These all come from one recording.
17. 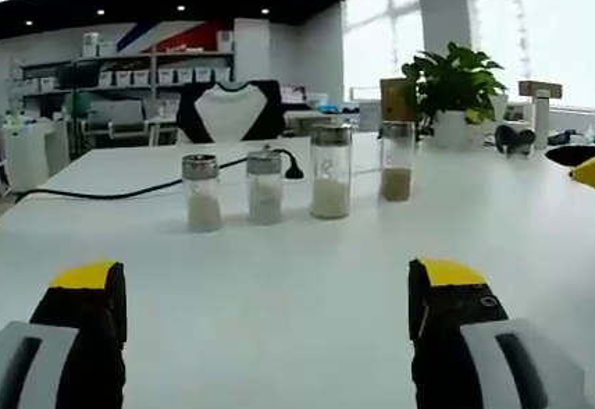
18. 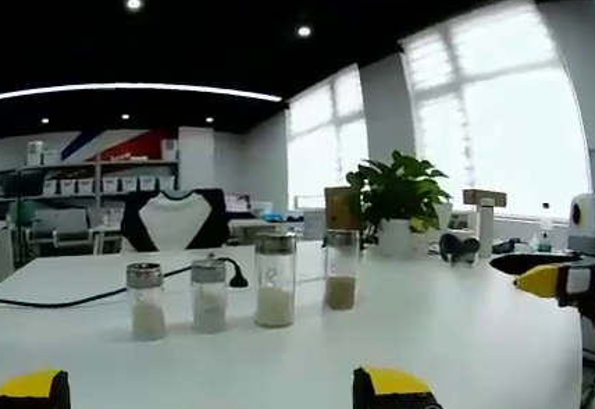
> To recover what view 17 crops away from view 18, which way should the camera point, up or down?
up
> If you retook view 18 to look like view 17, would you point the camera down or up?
down
